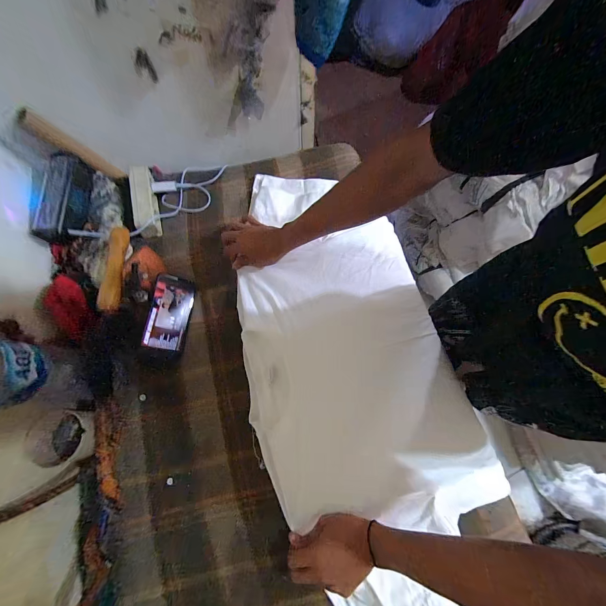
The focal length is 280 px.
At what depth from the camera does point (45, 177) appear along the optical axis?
526mm

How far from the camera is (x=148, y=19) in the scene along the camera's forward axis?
19.13 inches

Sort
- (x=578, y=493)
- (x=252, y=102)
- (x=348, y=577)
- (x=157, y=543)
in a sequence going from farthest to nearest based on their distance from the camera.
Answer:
(x=578, y=493), (x=252, y=102), (x=157, y=543), (x=348, y=577)

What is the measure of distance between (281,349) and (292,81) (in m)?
0.649

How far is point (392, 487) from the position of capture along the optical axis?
45.8 centimetres

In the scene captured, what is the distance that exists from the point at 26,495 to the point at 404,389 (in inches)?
23.65

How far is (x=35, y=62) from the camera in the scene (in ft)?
1.700

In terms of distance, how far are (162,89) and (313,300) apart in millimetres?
566

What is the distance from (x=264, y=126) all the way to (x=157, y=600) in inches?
39.59

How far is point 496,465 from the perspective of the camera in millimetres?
474

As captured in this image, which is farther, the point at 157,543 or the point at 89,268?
the point at 89,268

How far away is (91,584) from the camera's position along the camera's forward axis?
379 millimetres

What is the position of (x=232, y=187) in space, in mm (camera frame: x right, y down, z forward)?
(-176, -288, 690)

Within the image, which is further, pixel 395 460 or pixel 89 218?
pixel 89 218

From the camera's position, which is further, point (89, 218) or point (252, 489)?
point (89, 218)

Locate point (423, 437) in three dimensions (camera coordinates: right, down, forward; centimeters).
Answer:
(21.4, 23.9, 49.0)

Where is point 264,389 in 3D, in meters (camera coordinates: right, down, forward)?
(-0.071, 0.161, 0.513)

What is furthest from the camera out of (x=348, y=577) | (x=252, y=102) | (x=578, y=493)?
(x=578, y=493)

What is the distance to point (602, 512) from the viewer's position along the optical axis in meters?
1.056

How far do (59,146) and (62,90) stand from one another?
120 mm

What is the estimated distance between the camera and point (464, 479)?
1.536ft

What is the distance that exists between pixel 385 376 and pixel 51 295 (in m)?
0.630

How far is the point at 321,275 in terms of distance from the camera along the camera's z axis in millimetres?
589
